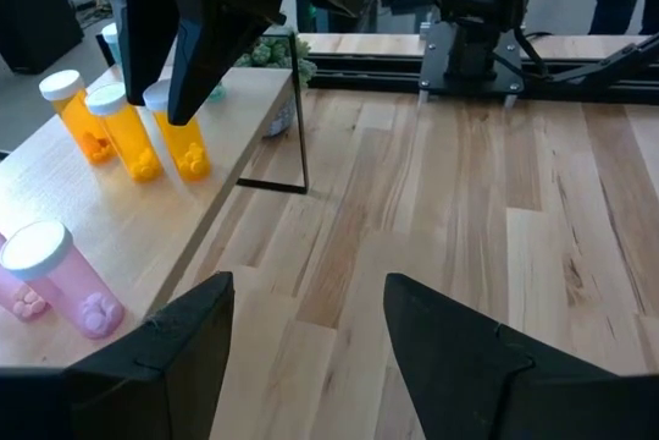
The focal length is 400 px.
### Would the yellow-orange medicine bottle at x=62, y=87 be on the left or right hand side of a person looking over the camera's shoulder?
A: right B: left
B

### If the gripper pulled the yellow-orange medicine bottle at x=62, y=87 sideways toward itself, which way would the yellow-orange medicine bottle at x=62, y=87 slide, left or right, from the camera's view?
A: right B: left
A

